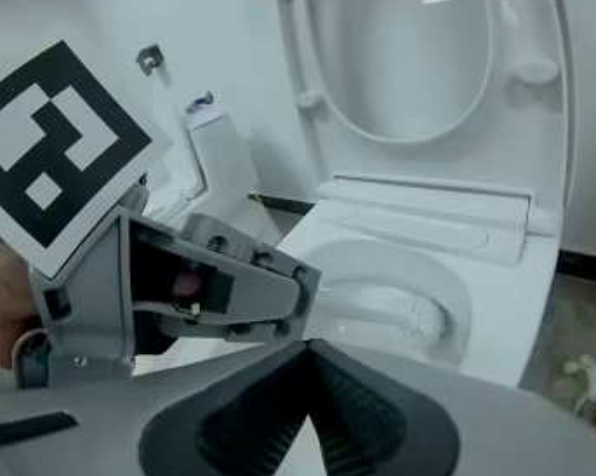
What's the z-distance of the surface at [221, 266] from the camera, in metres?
About 0.120 m.
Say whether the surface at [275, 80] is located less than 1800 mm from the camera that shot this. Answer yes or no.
Yes.
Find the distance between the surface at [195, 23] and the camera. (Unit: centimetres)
About 87.1 cm.
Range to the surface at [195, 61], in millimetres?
About 1056 mm.
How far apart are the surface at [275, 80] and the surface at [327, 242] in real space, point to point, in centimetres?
About 70.9 cm.
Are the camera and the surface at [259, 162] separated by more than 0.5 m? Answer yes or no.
Yes.
